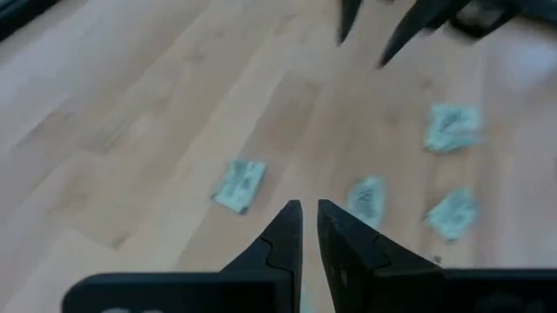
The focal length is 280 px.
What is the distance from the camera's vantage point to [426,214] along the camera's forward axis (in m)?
0.27

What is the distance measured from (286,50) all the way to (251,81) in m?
0.07

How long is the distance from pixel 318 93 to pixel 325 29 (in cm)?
11.9

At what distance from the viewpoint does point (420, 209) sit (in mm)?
271

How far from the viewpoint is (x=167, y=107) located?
29.5 centimetres

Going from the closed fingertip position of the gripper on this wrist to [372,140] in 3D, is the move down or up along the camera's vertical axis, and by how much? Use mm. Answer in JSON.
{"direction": "up", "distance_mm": 40}

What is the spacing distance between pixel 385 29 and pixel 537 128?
22.7cm

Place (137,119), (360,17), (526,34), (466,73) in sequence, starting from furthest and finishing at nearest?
(526,34), (360,17), (466,73), (137,119)

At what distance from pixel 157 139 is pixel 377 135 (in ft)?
0.75

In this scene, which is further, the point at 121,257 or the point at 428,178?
the point at 428,178

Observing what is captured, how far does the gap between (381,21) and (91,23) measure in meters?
0.39

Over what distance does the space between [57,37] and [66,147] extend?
15.6 cm

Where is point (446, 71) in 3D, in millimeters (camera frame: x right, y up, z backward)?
(219, 117, -371)

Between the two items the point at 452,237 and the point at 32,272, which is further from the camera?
the point at 452,237

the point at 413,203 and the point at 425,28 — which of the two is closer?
the point at 425,28

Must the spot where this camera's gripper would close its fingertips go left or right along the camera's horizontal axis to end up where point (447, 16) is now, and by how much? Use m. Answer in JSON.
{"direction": "right", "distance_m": 0.123}

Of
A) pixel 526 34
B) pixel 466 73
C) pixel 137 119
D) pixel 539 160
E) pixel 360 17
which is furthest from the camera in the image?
pixel 526 34

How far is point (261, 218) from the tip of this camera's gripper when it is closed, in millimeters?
147

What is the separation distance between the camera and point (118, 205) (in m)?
0.24

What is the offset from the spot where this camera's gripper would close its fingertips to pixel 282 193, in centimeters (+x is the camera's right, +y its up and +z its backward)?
(-0.9, -1.3, -15.4)

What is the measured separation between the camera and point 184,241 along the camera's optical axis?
0.23 metres

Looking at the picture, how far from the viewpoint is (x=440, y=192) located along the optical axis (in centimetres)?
28.2

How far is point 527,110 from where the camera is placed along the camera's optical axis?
35.2 cm

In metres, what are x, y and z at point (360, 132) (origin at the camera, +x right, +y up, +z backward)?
(0.087, 0.029, -0.307)

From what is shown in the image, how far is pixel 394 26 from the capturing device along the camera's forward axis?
15.98 inches

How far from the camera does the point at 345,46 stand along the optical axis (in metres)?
0.37

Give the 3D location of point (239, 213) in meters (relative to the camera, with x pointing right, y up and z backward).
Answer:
(-0.036, -0.048, -0.249)
